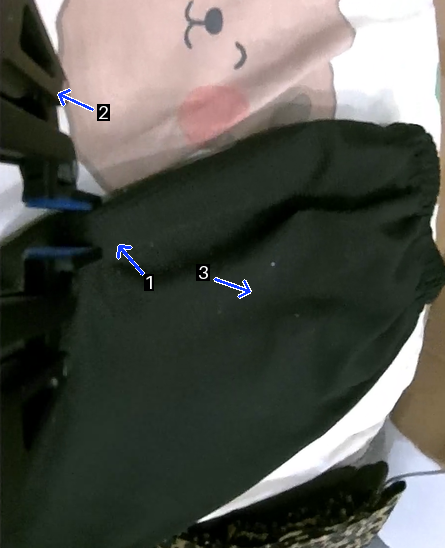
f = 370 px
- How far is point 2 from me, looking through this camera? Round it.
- 8 centimeters
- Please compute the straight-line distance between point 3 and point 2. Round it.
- 14 centimeters
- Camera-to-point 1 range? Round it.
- 15 centimeters
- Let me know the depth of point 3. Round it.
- 20 centimeters
